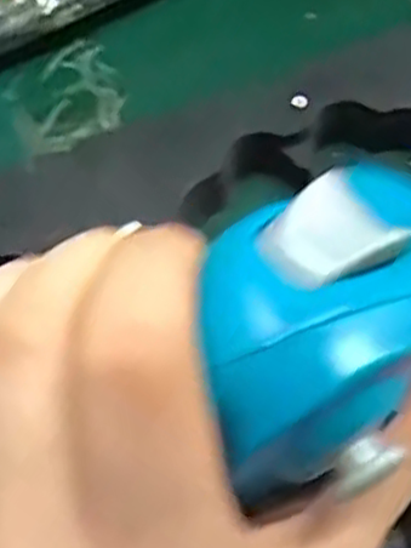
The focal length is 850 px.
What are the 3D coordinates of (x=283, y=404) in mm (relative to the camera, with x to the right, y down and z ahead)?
(13, 22, 141)

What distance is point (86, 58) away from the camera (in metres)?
0.467

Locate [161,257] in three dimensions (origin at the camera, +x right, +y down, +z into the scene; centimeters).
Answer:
(-0.7, -0.3, 13.9)

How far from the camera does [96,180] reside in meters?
0.390

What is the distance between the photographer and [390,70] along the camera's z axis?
423 mm

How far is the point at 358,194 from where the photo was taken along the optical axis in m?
0.159

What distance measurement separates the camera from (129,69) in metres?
0.463

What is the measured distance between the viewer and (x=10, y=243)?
37.9cm

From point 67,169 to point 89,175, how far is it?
1.1cm

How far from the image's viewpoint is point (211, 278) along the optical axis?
143 mm

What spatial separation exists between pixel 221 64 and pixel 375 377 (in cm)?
34.6

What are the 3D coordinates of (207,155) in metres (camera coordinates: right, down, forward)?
(0.001, -0.056, 0.406)

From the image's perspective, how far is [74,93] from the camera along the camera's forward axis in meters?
0.458

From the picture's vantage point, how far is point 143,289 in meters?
0.134
